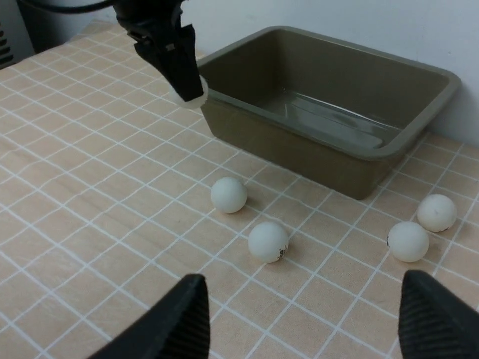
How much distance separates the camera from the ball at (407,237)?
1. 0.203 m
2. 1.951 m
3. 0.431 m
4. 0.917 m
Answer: 3
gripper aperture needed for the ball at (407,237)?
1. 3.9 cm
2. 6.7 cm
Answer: 1
